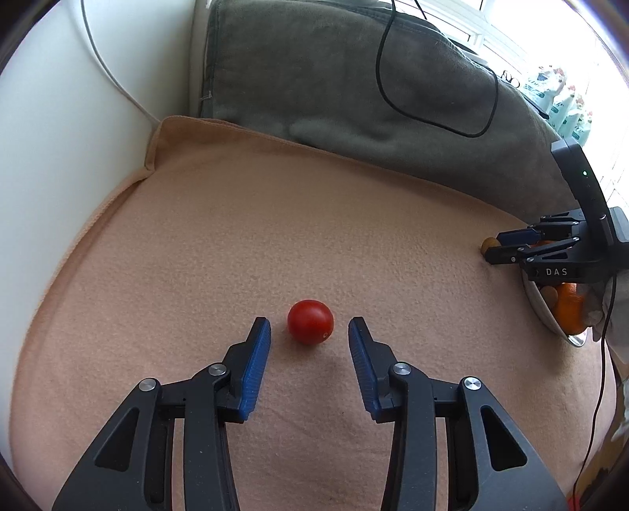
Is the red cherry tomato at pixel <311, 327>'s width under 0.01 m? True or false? false
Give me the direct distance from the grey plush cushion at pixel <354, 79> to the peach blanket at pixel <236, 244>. My estimate is 0.202 m.
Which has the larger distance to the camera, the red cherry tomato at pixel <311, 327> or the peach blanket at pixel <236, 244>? The peach blanket is further.
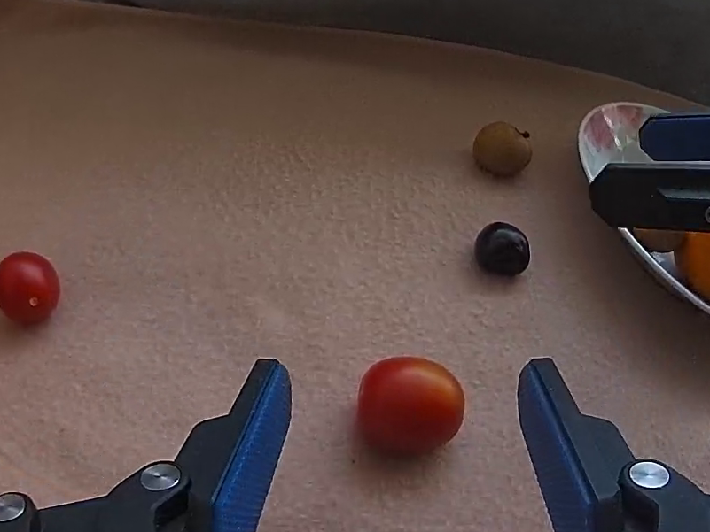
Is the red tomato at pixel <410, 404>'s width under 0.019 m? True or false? false
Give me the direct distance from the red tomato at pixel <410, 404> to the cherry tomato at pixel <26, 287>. My estimate is 0.128 m.
